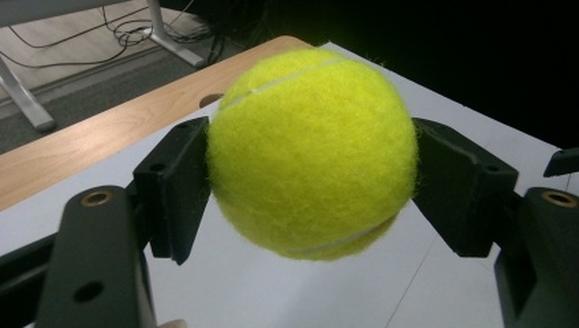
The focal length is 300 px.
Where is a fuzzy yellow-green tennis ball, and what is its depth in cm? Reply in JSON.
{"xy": [312, 152], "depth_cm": 8.0}
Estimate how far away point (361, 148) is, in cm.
8.1
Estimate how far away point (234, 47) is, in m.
1.83
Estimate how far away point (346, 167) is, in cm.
8.1
